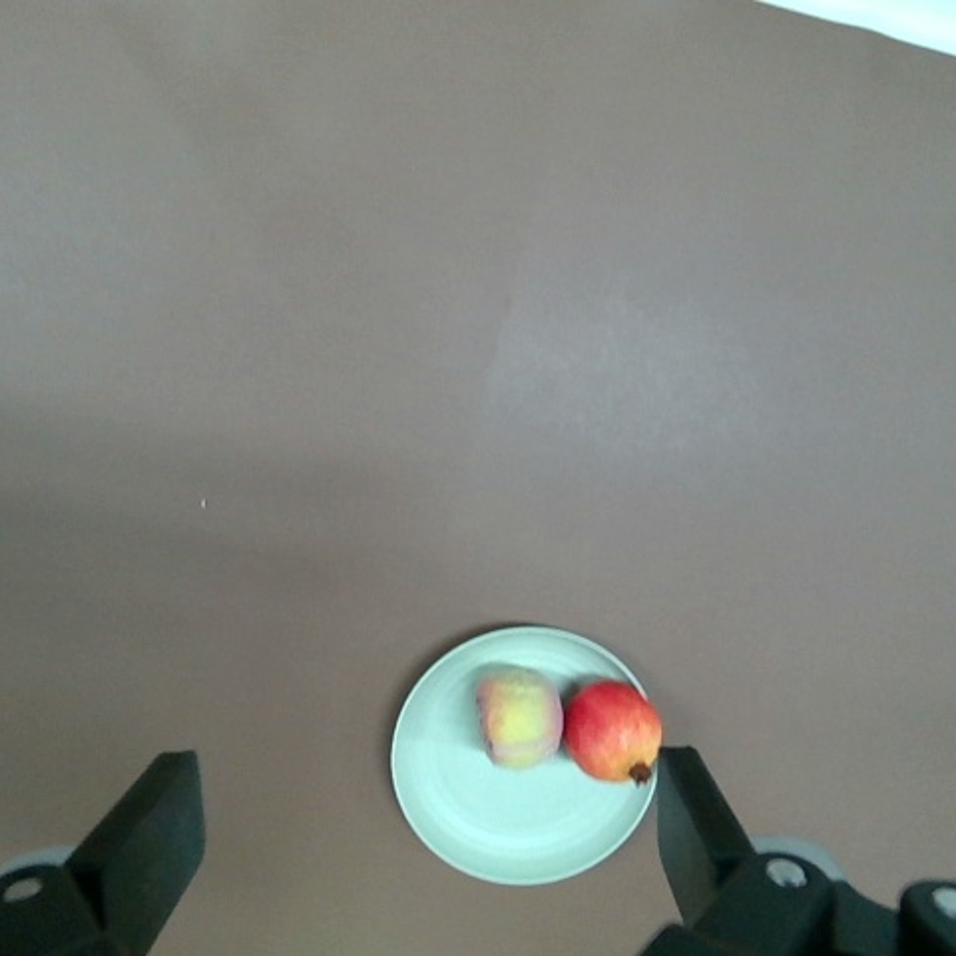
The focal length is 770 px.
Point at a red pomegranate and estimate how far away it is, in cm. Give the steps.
Location: (612, 733)
Edge pixels: (613, 682), (613, 781)
Apparent span = 781 - 682 = 99 px
Actual span: about 7.7 cm
Distance from the camera = focal length * actual span / apparent span = 770 * 7.7 / 99 = 59.9 cm
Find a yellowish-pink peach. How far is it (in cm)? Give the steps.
Location: (516, 717)
Edge pixels: (519, 668), (519, 769)
Apparent span = 769 - 668 = 101 px
Actual span: about 8.0 cm
Distance from the camera = focal length * actual span / apparent span = 770 * 8.0 / 101 = 61.0 cm
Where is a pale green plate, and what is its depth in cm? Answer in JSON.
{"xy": [488, 817], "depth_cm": 66.4}
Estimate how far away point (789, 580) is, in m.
0.653
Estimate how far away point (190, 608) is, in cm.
64.1
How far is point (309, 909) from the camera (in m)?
0.675
